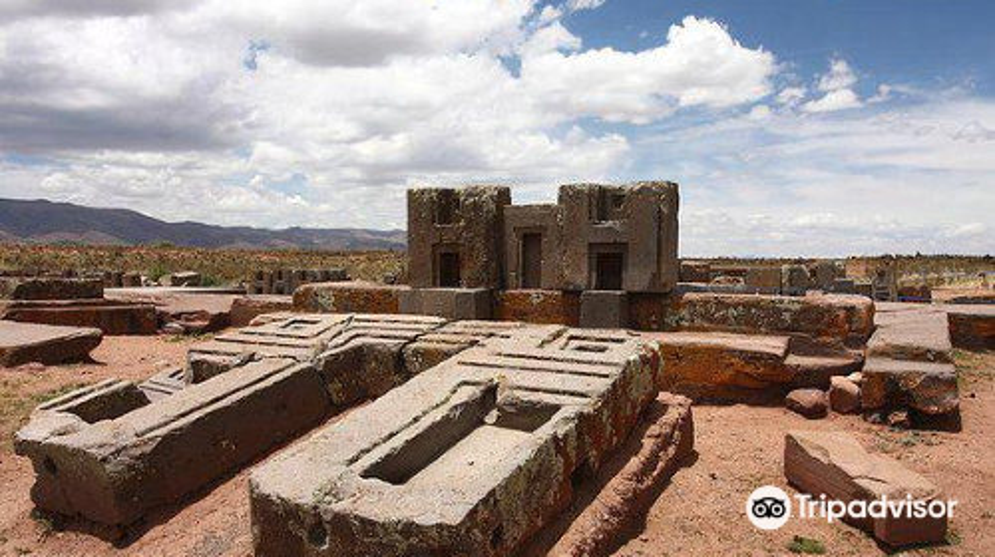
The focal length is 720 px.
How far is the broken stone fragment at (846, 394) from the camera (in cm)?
585.2
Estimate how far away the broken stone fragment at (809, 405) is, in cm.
593.4
